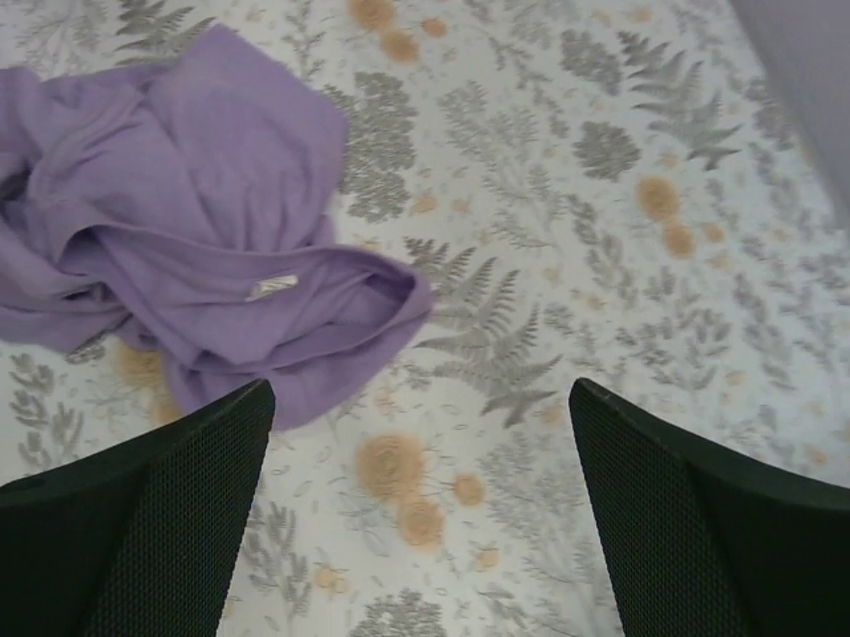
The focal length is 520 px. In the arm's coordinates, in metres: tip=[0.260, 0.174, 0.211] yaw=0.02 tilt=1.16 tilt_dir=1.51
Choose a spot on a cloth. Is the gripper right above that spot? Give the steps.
Cloth: at (169, 186)
Where the gripper would land: (365, 437)
Gap right in the image ≈ -0.117 m
Gap up in the image ≈ 0.124 m
Image right, in the arm's axes = (cos(yaw), sin(yaw)) = (cos(0.02), sin(0.02)) = (1.000, 0.020)
Image up, in the arm's axes = (-sin(yaw), cos(yaw)) = (-0.020, 1.000)
Move = gap right * image right + gap up * image up = -0.117 * (1.000, 0.020) + 0.124 * (-0.020, 1.000) = (-0.119, 0.122) m
Target = tip + move = (0.260, 0.174) + (-0.119, 0.122) = (0.141, 0.296) m
Distance to move = sqrt((-0.119)^2 + 0.122^2) = 0.170 m
Lined up (within 0.02 m)? 0.170 >= 0.02, so no
